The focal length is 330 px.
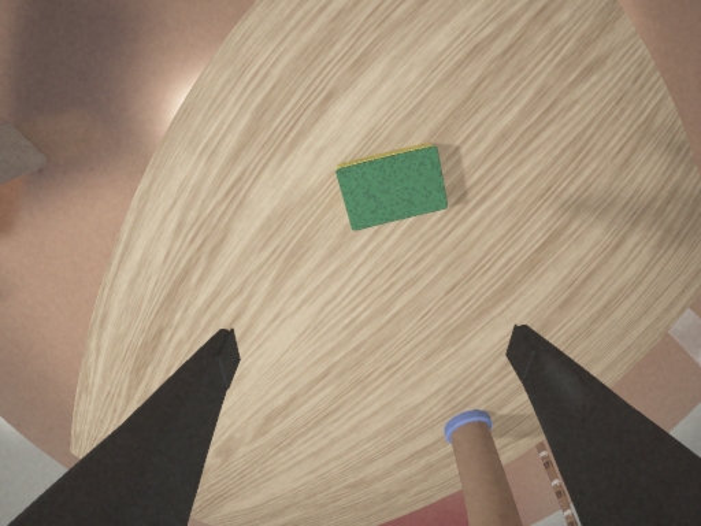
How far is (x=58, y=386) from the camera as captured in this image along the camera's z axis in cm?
159.7

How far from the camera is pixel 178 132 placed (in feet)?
1.038

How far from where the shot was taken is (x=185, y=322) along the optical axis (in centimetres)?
43.1

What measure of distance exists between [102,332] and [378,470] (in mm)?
600

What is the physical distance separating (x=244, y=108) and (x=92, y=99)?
110.9 centimetres

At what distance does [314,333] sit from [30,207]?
1.606m

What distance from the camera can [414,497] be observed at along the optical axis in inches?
27.32

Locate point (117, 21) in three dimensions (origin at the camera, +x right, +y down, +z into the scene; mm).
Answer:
(-823, -852, 751)

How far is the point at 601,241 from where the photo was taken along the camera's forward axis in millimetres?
382

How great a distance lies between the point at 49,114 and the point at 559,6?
1.618 meters

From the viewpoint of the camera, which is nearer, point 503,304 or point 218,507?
point 503,304

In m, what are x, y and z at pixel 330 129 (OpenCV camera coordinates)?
(-0.020, -0.137, 0.323)

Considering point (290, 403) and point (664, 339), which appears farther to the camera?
point (664, 339)

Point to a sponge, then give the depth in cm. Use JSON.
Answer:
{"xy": [392, 185], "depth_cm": 31.8}

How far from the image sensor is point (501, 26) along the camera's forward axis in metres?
0.268

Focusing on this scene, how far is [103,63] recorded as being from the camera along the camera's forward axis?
0.817 metres

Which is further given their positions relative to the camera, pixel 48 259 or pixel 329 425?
pixel 48 259

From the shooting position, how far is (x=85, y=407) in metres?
0.550
